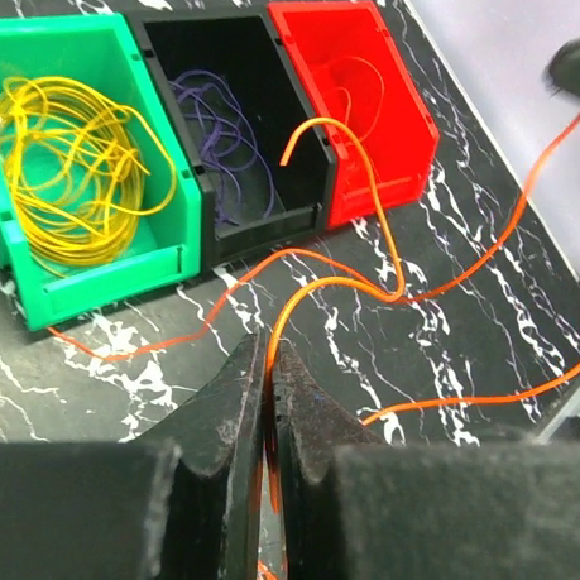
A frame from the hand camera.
does the gripper need to shift right to line up with the black bin near column 223, row 42
=> Nope
In gripper-forward terms, how far away is the green bin near column 81, row 48 from the tips?
=> 0.273 m
Could you work out how far sideways the hand has to go to line up with the red bin near column 356, row 81?
=> Right 0.082 m
how much to nudge the hand left or right for the green bin near column 81, row 48
=> Left 0.128 m
Robot self-check: advance 0.1 m in gripper direction; still short of the black bin near column 223, row 42?
=> Yep
What is the depth gap between the gripper fingertips and the red bin near column 356, row 81, along the approach direction only?
=> 0.403 m
